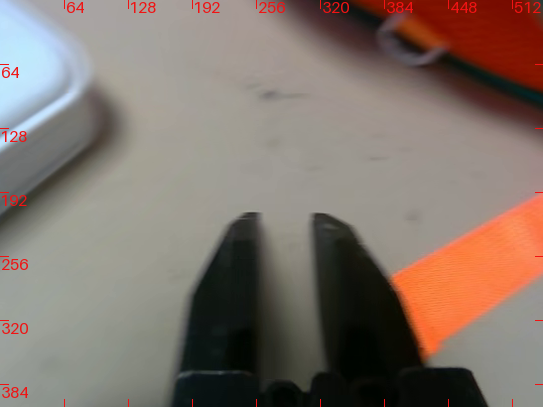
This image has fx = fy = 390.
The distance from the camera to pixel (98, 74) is 152 mm.
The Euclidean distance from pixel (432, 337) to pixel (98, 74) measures 158 mm.
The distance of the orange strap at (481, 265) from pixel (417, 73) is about 96 mm.
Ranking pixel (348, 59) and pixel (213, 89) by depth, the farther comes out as pixel (348, 59).
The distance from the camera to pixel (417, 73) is 193 mm.
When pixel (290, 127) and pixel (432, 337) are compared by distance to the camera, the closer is pixel (432, 337).
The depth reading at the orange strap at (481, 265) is 152 mm.
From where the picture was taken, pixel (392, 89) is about 184 mm away.
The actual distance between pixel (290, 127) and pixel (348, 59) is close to 54 mm.
